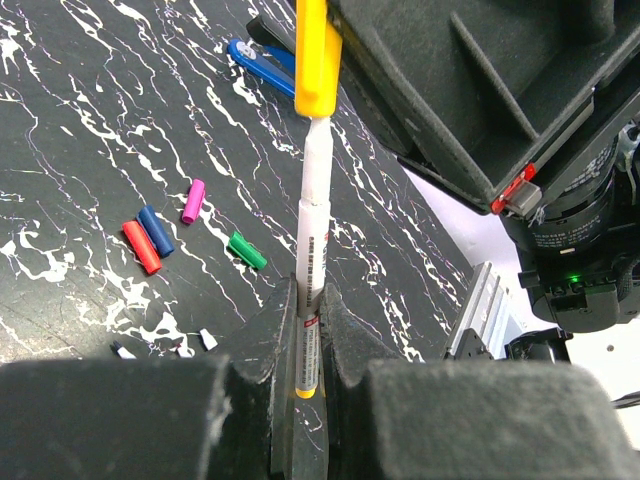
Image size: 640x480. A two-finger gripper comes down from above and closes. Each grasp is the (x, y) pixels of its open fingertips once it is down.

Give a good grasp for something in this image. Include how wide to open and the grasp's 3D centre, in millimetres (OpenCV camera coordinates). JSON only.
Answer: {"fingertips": [[135, 196], [159, 289]], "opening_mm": 80, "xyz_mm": [-130, -1, 306]}

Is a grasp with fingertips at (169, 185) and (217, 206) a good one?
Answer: Yes

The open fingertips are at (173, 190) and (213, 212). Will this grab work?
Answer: Yes

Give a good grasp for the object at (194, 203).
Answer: [[174, 195], [210, 212]]

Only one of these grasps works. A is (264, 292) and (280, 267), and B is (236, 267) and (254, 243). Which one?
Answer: B

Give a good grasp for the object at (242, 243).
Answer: [[233, 269], [255, 239]]

